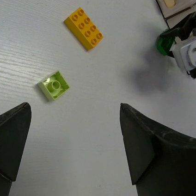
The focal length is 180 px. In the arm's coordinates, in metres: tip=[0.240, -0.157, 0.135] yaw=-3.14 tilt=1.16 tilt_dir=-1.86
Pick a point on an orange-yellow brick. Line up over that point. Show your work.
Orange-yellow brick: pixel (84, 28)
Going straight down, the gripper lands at: (28, 112)
Offset right in the image ≈ 0.075 m
Offset up in the image ≈ 0.136 m
Image right, in the arm's axes = (cos(yaw), sin(yaw)) = (cos(-3.14), sin(-3.14)) = (-1.000, -0.002)
Image up, in the arm's axes = (-sin(yaw), cos(yaw)) = (0.002, -1.000)
Move = offset right × image right + offset up × image up = 0.075 × (-1.000, -0.002) + 0.136 × (0.002, -1.000) = (-0.075, -0.136) m
Target = tip + move = (0.240, -0.157) + (-0.075, -0.136) = (0.165, -0.293) m
Distance to move = √((-0.075)² + (-0.136)²) = 0.155 m
Lined up before the move (within 0.02 m)? 0.155 ≥ 0.02, so no
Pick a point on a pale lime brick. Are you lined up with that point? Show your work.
Pale lime brick: pixel (54, 85)
Going straight down, the gripper lands at: (28, 112)
Offset right in the image ≈ 0.032 m
Offset up in the image ≈ 0.039 m
Image right, in the arm's axes = (cos(yaw), sin(yaw)) = (cos(-3.14), sin(-3.14)) = (-1.000, -0.002)
Image up, in the arm's axes = (-sin(yaw), cos(yaw)) = (0.002, -1.000)
Move = offset right × image right + offset up × image up = 0.032 × (-1.000, -0.002) + 0.039 × (0.002, -1.000) = (-0.032, -0.039) m
Target = tip + move = (0.240, -0.157) + (-0.032, -0.039) = (0.208, -0.196) m
Distance to move = √((-0.032)² + (-0.039)²) = 0.050 m
Lined up (within 0.02 m)? 0.050 ≥ 0.02, so no
